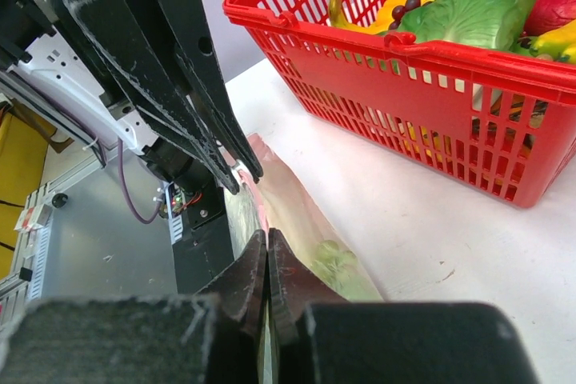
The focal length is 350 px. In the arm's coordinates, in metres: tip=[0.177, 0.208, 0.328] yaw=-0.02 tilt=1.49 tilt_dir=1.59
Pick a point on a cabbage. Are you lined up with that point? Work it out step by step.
Cabbage: at (478, 23)
Spot straight below the gripper: (392, 355)
Gap right in the image ≈ 0.168 m
Gap up in the image ≈ 0.273 m
Image right, in the arm's axes = (cos(yaw), sin(yaw)) = (cos(-0.02), sin(-0.02)) = (1.000, -0.020)
Image up, in the arm's axes = (-sin(yaw), cos(yaw)) = (0.020, 1.000)
Move = gap right × image right + gap up × image up = 0.168 × (1.000, -0.020) + 0.273 × (0.020, 1.000) = (0.173, 0.270) m
Target = tip + move = (0.177, 0.208) + (0.173, 0.270) = (0.350, 0.478) m
Distance to move = √(0.173² + 0.270²) = 0.321 m
Lined up (within 0.02 m)? 0.321 ≥ 0.02, so no
